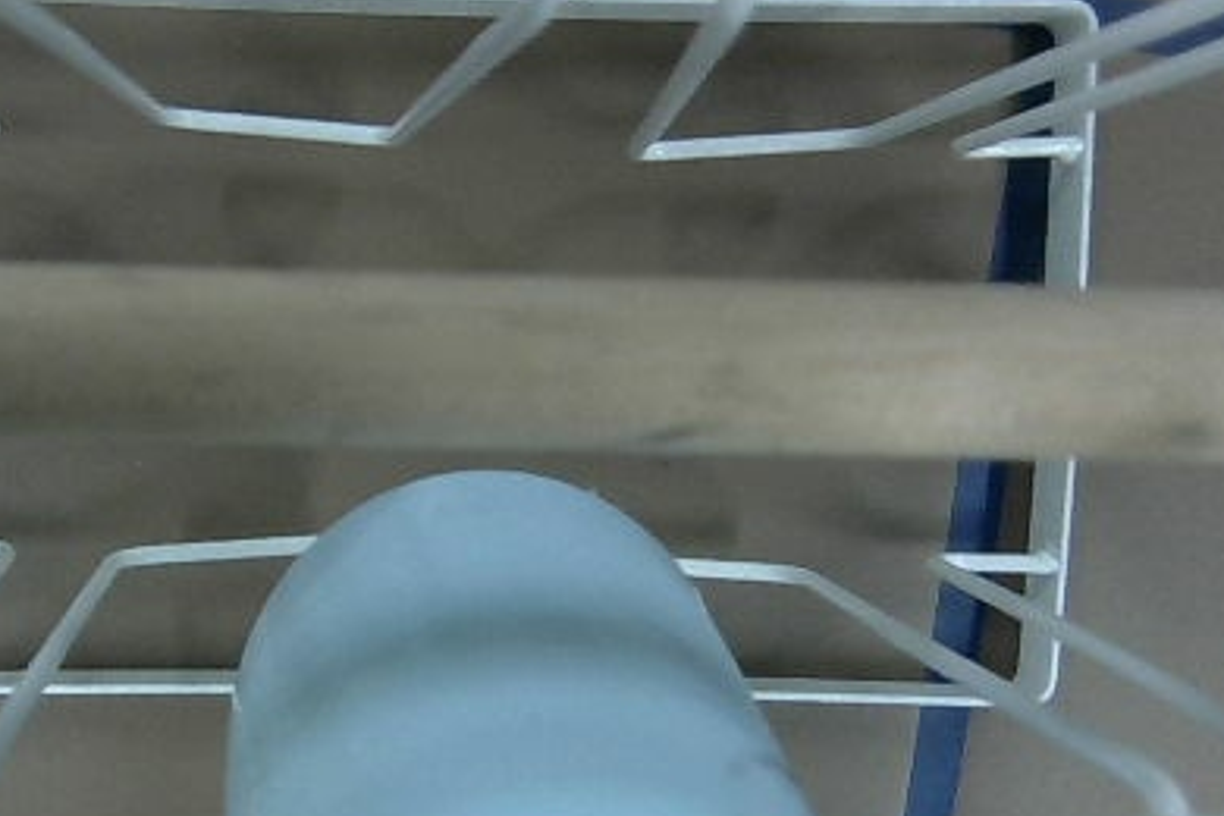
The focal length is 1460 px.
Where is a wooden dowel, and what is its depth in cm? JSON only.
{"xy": [136, 353], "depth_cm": 10.8}
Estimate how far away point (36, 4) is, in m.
0.273
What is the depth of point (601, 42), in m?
0.277
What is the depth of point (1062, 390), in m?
0.110
